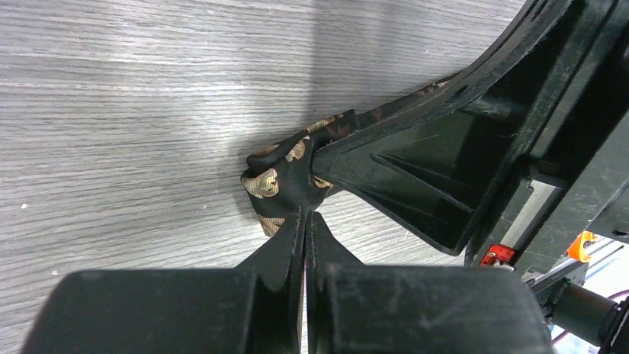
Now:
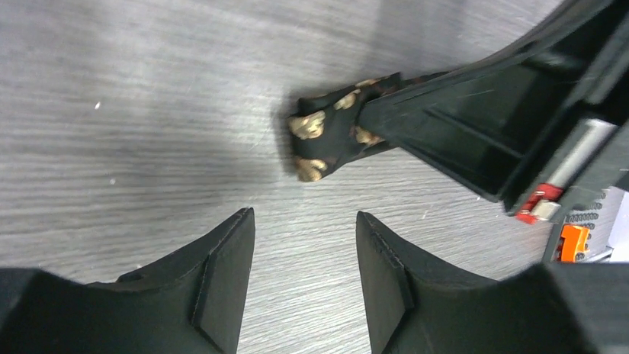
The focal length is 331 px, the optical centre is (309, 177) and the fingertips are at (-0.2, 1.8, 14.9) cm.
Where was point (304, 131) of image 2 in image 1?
[259, 190]
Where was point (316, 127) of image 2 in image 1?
[270, 186]
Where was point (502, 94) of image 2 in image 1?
[448, 139]
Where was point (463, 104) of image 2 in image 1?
[411, 148]
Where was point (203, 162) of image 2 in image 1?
[150, 235]
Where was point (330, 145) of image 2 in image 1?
[289, 198]
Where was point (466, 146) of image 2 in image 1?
[420, 192]
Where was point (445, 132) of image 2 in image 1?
[397, 179]
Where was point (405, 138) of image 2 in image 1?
[359, 185]
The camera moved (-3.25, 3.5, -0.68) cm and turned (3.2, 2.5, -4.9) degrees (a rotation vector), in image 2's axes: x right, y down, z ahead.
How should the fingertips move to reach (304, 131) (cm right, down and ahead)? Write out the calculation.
Match in image 1: (259, 190)
Lens distortion: small
Without the rotation = (259, 190) rotated by (-3.2, -2.5, 4.9) degrees = (242, 204)
Parallax in y = 204 - 131 = 73 px
Pixels from centre = 204 - 177 = 27 px
Depth = (focal length * move down - pixels from centre * move ahead) / parallax = (331 * 3.5 - 27 * (-0.68)) / 73 = (1158.5 - (-18.36)) / 73 = 1176.86 / 73 = 16.1 cm
Right of the camera = (x - centre x) * depth / focal length = (304 - 309) * 16.1 / 331 = -0.2 cm
Down from the camera = (y - centre y) * depth / focal length = (131 - 177) * 16.1 / 331 = -2.2 cm
Offset = (right, down, depth) - fingertips = (-0.2, -2.2, 16.1) - (-0.2, 1.8, 14.9) = (0.0, -4.0, 1.2) cm
Between the fingers? no
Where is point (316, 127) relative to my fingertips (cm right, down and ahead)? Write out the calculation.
Match in image 1: (270, 186)
Lens distortion: small
Without the rotation = (270, 186) rotated by (-3.2, -2.5, 4.9) degrees = (254, 201)
Parallax in y = 201 - 127 = 74 px
Pixels from centre = 201 - 177 = 24 px
Depth = (focal length * move down - pixels from centre * move ahead) / parallax = (331 * 3.5 - 24 * (-0.68)) / 74 = (1158.5 - (-16.32)) / 74 = 1174.82 / 74 = 15.9 cm
Right of the camera = (x - centre x) * depth / focal length = (316 - 309) * 15.9 / 331 = 0.3 cm
Down from the camera = (y - centre y) * depth / focal length = (127 - 177) * 15.9 / 331 = -2.4 cm
Offset = (right, down, depth) - fingertips = (0.3, -2.4, 15.9) - (-0.2, 1.8, 14.9) = (0.5, -4.2, 1.0) cm
Between the fingers? no
